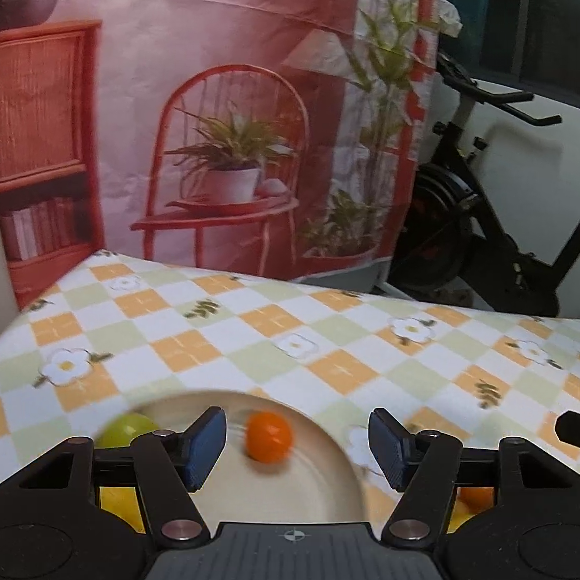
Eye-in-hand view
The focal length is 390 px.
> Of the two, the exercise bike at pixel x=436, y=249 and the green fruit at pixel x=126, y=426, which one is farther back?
The exercise bike is more distant.
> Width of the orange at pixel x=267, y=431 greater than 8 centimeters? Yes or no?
no
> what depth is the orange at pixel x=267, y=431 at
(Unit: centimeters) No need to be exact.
Depth: 26 centimeters.
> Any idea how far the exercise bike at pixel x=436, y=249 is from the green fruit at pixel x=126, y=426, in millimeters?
The distance is about 1370 millimeters.
